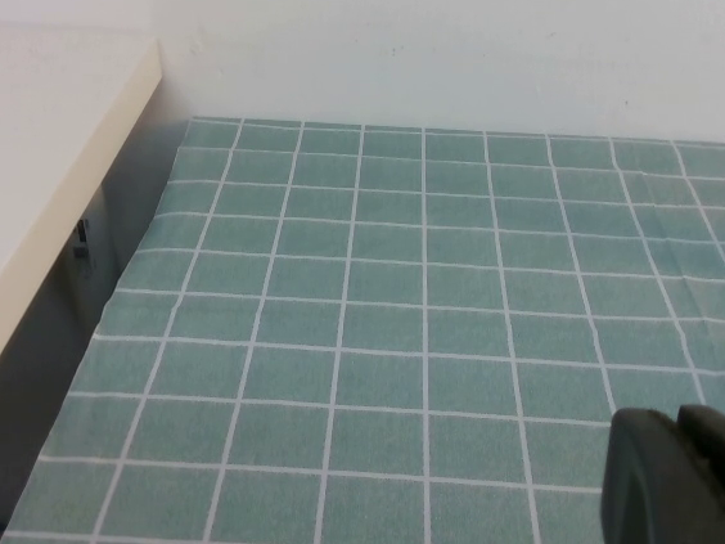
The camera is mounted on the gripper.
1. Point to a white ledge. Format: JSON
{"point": [36, 181]}
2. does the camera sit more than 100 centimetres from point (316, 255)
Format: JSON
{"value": false}
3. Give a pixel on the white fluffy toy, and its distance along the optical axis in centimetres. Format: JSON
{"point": null, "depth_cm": null}
